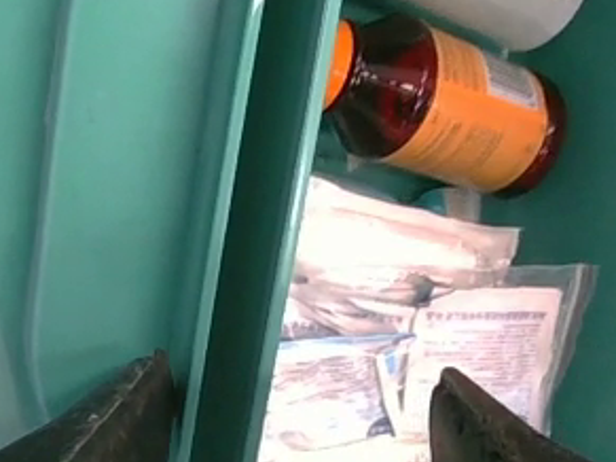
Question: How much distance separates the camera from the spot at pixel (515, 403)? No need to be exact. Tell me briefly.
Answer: The spot at pixel (515, 403) sits 10 inches from the camera.

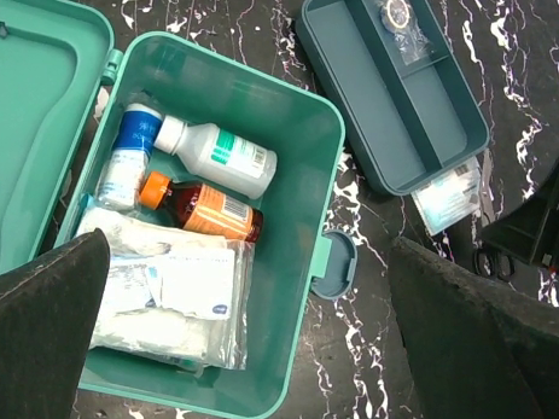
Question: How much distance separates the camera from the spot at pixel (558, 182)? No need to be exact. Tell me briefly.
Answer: The spot at pixel (558, 182) sits 16 inches from the camera.

